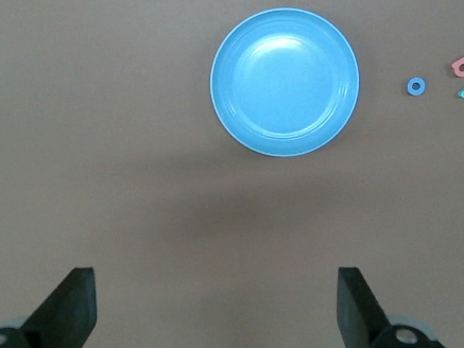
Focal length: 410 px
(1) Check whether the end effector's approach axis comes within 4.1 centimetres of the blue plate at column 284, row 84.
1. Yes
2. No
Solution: 2
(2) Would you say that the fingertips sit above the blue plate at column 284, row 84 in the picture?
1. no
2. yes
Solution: 1
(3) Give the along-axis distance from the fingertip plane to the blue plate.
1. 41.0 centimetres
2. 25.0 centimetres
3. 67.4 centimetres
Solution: 1
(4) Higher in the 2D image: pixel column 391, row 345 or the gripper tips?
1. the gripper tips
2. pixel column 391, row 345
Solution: 1
